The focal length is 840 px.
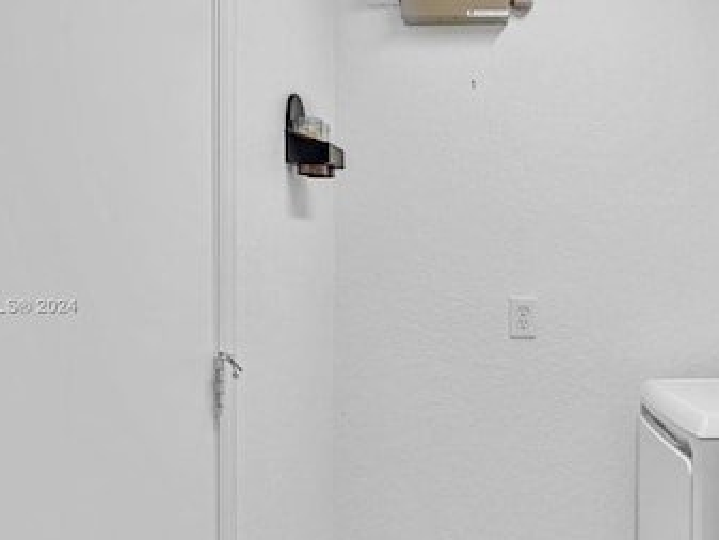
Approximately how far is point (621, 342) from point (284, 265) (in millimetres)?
1120

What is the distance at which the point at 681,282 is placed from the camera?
2.51 metres

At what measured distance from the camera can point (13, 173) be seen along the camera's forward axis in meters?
0.98

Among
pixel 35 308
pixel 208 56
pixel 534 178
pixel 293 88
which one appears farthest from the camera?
pixel 534 178

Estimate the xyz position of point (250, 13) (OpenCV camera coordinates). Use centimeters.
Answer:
(-22, -53, 182)

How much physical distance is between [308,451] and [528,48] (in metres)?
1.39

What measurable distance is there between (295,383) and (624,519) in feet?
3.80

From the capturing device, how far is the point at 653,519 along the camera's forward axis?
7.14 ft

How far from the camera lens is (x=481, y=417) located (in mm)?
2602

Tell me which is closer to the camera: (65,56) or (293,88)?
(65,56)

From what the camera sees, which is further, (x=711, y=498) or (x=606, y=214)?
(x=606, y=214)

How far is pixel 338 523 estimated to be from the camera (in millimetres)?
2666

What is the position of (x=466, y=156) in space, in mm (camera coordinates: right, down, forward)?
(338, -353, 2621)

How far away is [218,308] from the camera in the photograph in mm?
1637

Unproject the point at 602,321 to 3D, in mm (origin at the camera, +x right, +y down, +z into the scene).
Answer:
(761, 160, 2544)

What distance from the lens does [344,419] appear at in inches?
105

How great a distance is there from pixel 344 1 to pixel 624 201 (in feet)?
3.51

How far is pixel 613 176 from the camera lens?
8.35ft

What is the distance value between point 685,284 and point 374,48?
1.22 metres

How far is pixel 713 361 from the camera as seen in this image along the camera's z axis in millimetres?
2478

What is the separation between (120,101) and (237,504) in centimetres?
84

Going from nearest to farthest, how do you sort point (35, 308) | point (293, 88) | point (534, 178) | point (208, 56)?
point (35, 308) < point (208, 56) < point (293, 88) < point (534, 178)

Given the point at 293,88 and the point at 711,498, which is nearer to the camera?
the point at 711,498
